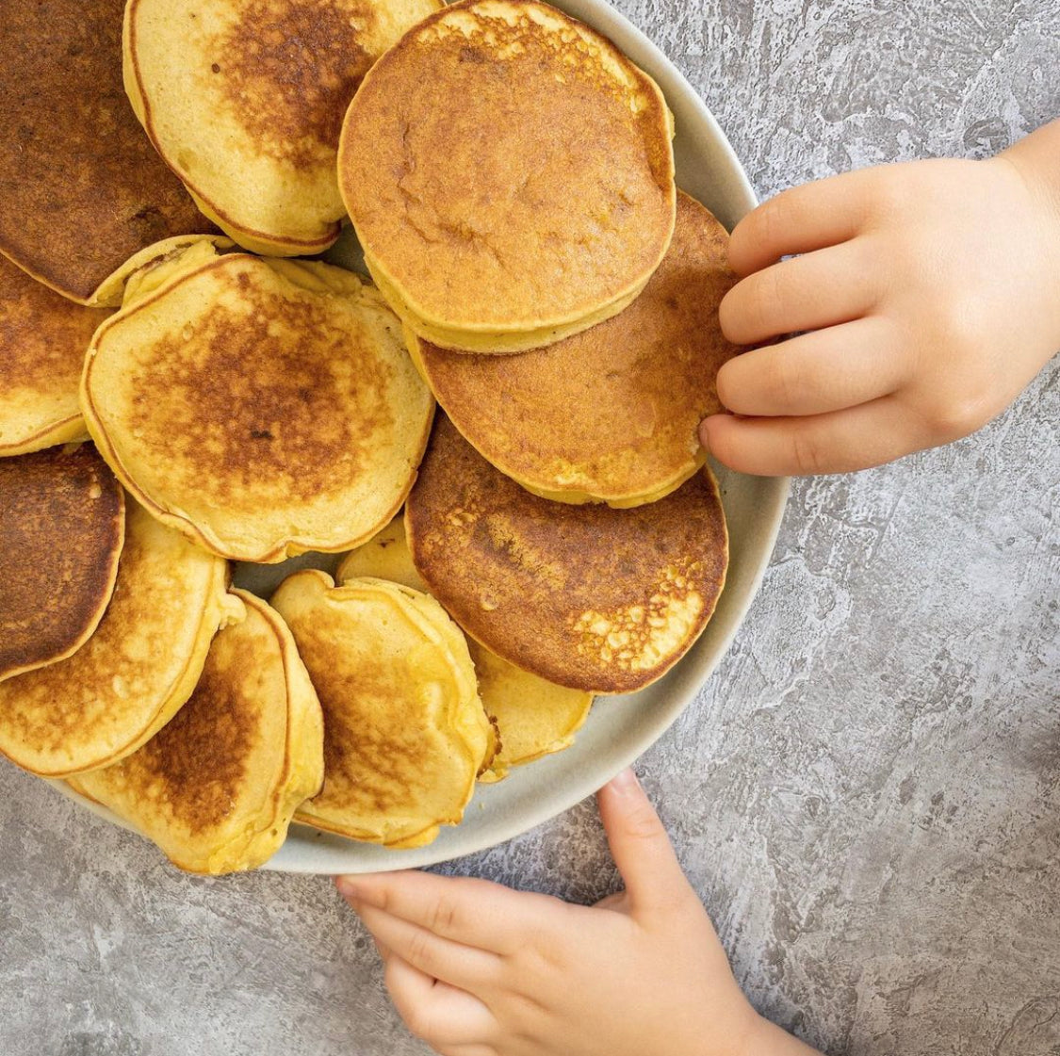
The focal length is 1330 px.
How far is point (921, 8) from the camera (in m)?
0.32
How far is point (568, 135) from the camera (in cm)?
28.6
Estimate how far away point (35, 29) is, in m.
0.29
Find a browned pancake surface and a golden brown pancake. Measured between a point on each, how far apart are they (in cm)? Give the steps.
Browned pancake surface: at (567, 568), depth ≈ 30.8 cm
Golden brown pancake: at (260, 405), depth ≈ 30.3 cm
Difference across the image ≈ 7.9 cm
Depth difference = 30.8 − 30.3 = 0.5 cm
Straight-line distance = √(difference across the image² + depth difference²) = √(7.9² + 0.5²) = 7.9 cm
